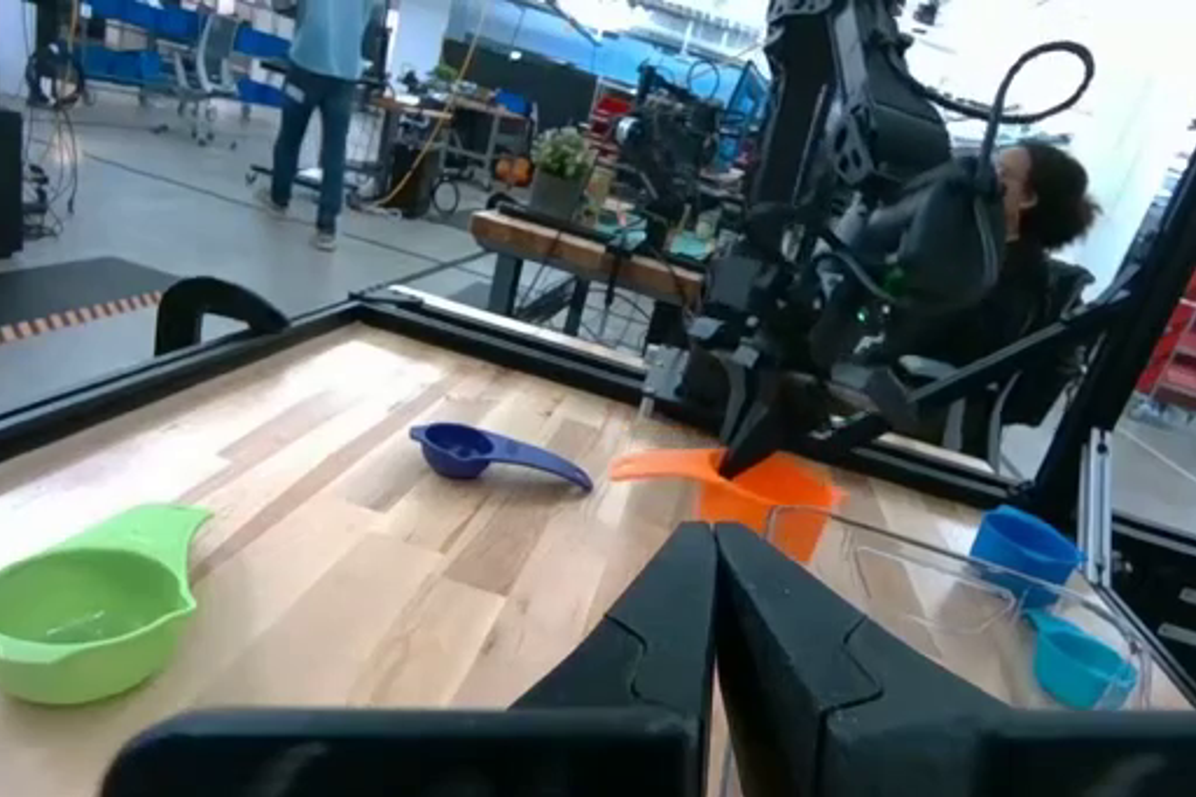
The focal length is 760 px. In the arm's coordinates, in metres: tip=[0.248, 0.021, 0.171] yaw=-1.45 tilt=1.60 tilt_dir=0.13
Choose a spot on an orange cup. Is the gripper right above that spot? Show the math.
Orange cup: at (776, 482)
Going straight down, the gripper lands: below the picture
Gap right in the picture ~ 0.109 m
Gap up in the picture ~ 0.387 m
Picture right, in the arm's axes = (cos(yaw), sin(yaw)) = (cos(-1.45), sin(-1.45)) = (0.121, -0.993)
Picture up, in the arm's axes = (-sin(yaw), cos(yaw)) = (0.993, 0.121)
Move = gap right * picture right + gap up * picture up = 0.109 * (0.121, -0.993) + 0.387 * (0.993, 0.121) = (0.397, -0.061) m
Goal = tip + move = (0.248, 0.021) + (0.397, -0.061) = (0.645, -0.040) m
Distance to move = sqrt(0.397**2 + (-0.061)**2) = 0.402 m
Lined up (within 0.02 m)? 0.402 >= 0.02, so no
